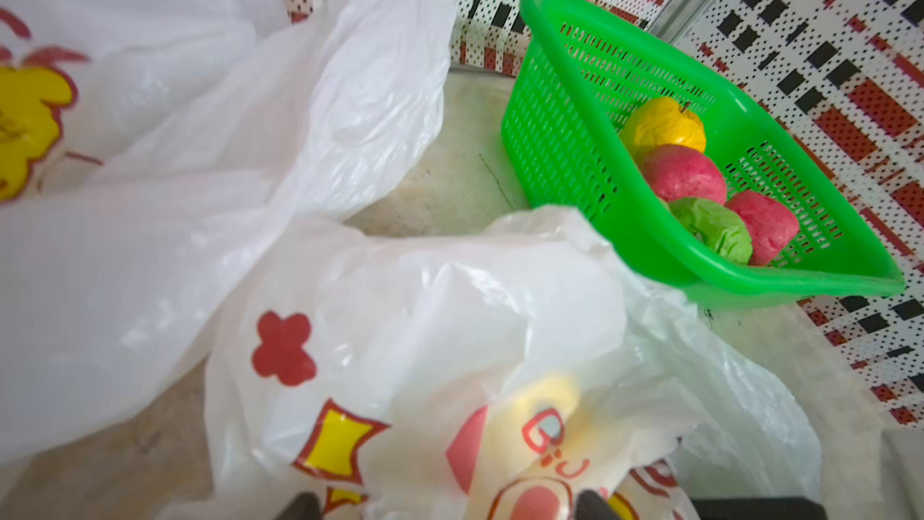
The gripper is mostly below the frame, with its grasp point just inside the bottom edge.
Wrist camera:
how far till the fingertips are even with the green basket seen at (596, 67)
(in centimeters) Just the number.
34.9
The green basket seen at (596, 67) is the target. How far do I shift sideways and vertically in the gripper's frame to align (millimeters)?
right by 146, up by 111
